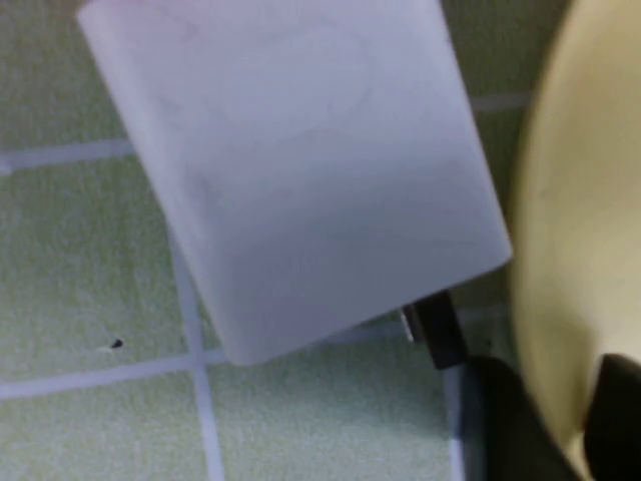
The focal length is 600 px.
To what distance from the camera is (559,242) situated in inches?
4.90

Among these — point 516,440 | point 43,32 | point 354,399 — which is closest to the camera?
point 516,440

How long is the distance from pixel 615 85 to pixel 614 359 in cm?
5.4

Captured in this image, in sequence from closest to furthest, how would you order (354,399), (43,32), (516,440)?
(516,440), (43,32), (354,399)

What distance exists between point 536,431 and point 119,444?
0.082 meters

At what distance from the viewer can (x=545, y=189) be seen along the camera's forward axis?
4.78 inches

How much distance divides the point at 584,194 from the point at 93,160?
97mm

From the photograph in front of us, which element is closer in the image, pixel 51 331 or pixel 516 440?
pixel 516 440

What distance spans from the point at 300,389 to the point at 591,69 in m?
0.087

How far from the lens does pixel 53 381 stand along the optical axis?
0.391ft

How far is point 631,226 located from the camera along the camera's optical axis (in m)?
0.127

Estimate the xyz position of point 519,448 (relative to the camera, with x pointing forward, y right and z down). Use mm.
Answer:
(80, 27, 26)

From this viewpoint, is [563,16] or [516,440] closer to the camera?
[516,440]

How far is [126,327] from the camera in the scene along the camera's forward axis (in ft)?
0.394

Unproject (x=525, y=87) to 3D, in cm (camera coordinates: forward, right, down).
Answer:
(12.1, 4.1, -3.2)

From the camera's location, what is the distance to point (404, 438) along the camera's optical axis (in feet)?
0.434

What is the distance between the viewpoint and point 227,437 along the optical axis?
0.417 ft

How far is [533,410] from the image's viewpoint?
9.1 cm

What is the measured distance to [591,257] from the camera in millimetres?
127

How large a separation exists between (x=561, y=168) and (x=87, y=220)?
93 mm

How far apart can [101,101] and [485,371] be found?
0.274 feet

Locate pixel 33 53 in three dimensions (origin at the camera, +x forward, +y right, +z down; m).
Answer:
(0.110, -0.051, -0.035)

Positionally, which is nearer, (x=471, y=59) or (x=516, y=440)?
(x=516, y=440)
